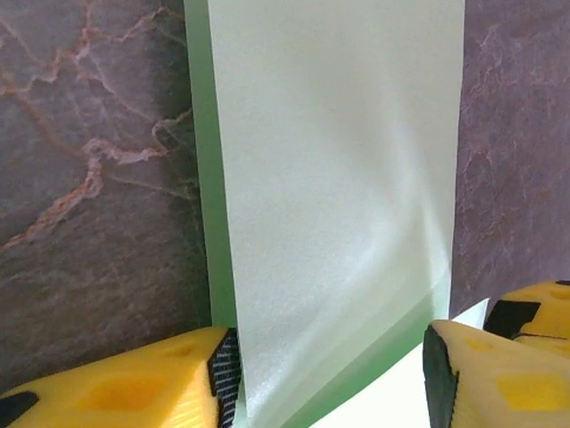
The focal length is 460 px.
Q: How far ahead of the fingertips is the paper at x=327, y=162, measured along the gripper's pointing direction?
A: 0.025 meters.
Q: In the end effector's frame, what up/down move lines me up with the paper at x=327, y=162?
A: 0.030 meters up.
